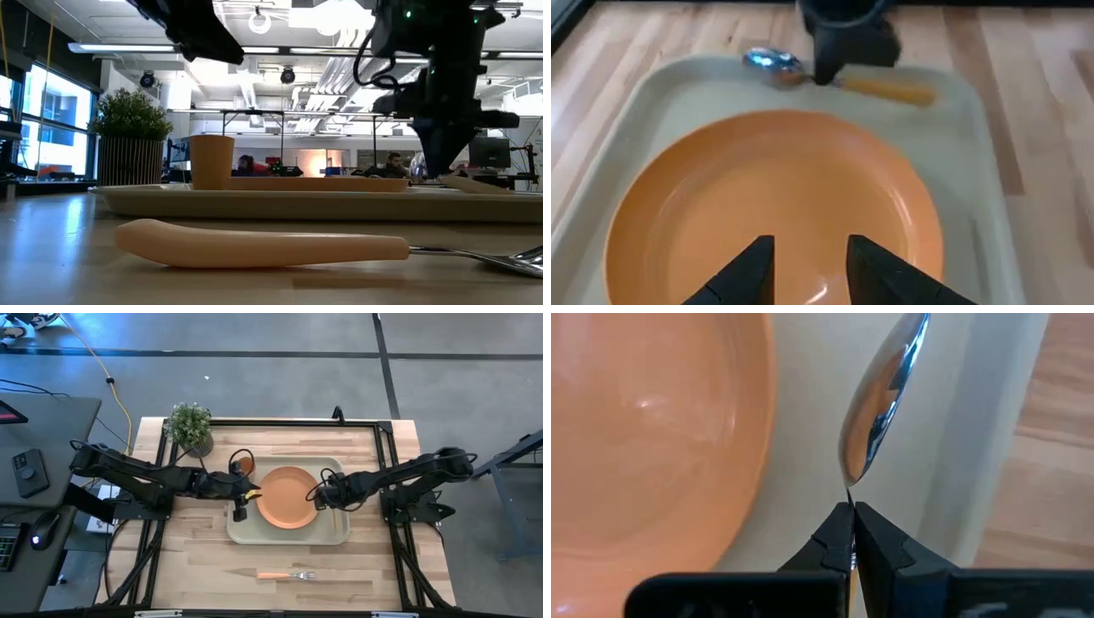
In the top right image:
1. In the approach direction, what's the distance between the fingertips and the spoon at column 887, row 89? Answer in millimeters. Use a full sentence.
In the gripper's forward direction, the gap from the tips to the spoon at column 887, row 89 measures 333 mm.
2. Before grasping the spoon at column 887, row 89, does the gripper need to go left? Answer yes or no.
No.
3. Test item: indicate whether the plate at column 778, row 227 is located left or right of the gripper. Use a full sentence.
From the hand's current position, the plate at column 778, row 227 is to the left.
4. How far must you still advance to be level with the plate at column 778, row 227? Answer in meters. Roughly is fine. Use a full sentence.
The gripper's remaining advance to be level with the plate at column 778, row 227 is 0.20 m.
